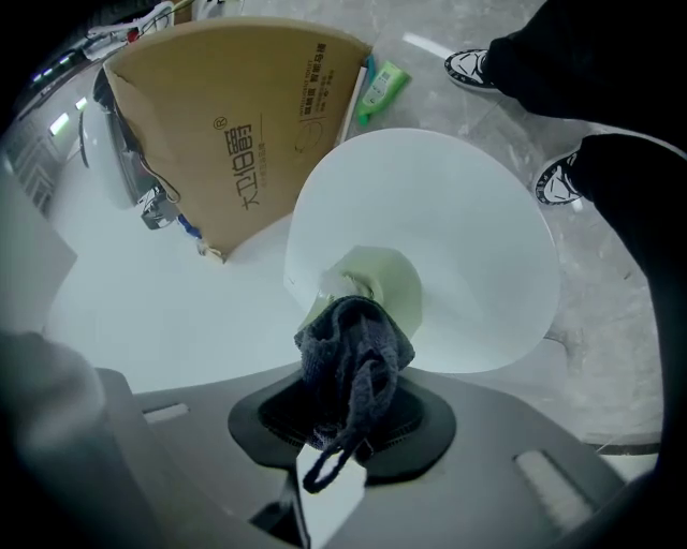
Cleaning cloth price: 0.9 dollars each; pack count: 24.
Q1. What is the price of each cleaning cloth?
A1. 0.9 dollars

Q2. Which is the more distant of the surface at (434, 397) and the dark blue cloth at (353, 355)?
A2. dark blue cloth at (353, 355)

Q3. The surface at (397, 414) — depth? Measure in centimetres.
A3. 6.5

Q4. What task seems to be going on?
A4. The gripper seems to be handling a small cloth, perhaps to wipe the white surface below it.

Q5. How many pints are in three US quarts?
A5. There are 6 US pints in three US quarts.

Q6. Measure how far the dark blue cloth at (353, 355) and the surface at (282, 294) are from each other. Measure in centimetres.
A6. 73.2

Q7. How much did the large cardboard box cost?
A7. Can't tell from the photo

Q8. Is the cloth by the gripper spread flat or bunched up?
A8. Bunched up

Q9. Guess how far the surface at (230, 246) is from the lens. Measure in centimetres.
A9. 67.1

